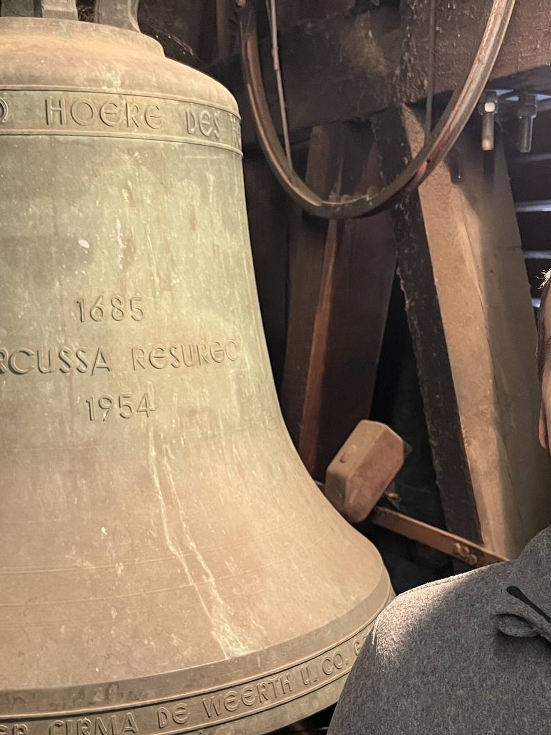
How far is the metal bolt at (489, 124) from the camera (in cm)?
188.1
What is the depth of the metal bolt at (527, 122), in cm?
188.5
